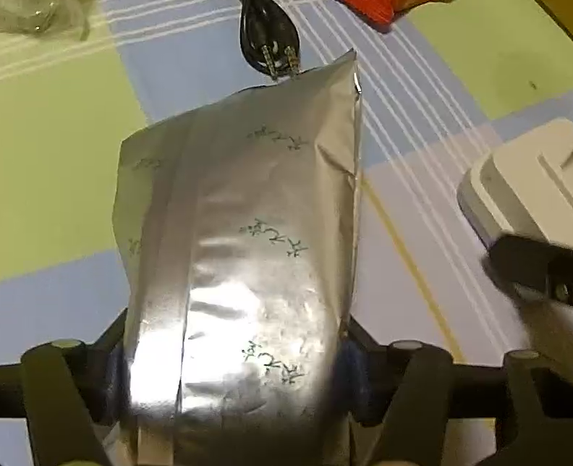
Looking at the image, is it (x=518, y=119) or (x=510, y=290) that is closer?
(x=510, y=290)

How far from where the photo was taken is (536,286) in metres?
0.175

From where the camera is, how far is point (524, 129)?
0.244 m

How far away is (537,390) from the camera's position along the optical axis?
0.293 ft

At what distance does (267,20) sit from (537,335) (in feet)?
0.593

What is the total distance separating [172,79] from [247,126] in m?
0.096

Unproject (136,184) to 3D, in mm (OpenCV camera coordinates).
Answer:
(-43, -14, 151)

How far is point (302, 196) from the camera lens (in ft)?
0.449

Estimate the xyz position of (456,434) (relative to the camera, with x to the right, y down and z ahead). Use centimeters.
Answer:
(6.2, 7.2, 17.8)

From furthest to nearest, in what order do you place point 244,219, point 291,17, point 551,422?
point 291,17, point 244,219, point 551,422

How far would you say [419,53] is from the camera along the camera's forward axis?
256 mm

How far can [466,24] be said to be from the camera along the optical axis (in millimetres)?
272

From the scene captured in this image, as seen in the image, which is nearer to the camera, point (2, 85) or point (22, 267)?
point (22, 267)

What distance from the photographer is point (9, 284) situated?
0.585 ft

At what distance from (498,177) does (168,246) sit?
0.128 m

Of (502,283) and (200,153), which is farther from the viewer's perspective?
(502,283)

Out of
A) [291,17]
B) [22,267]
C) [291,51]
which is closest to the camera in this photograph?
[22,267]

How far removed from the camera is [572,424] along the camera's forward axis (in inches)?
2.72

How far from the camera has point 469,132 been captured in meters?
0.238

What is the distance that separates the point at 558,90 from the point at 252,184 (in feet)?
0.689

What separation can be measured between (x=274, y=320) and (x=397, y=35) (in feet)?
0.628

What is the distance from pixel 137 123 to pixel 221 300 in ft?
0.392

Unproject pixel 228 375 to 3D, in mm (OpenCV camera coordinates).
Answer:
(-12, 32, 118)
